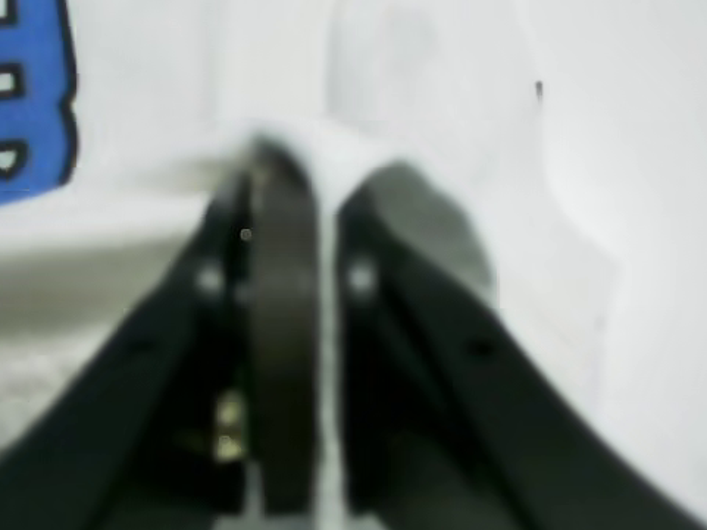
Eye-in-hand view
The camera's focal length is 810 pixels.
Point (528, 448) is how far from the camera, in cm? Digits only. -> 7.2
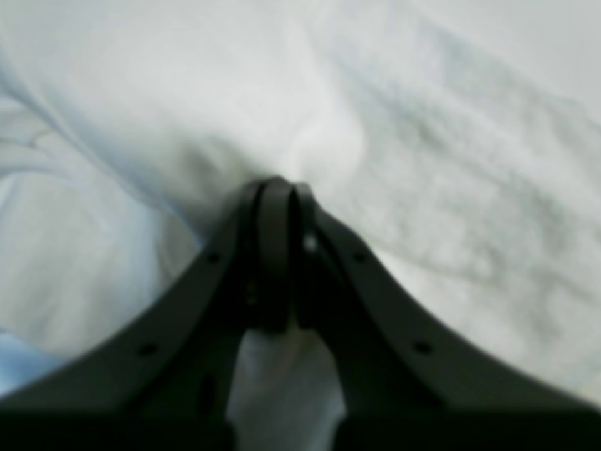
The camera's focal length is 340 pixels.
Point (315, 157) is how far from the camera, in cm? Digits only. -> 12.3
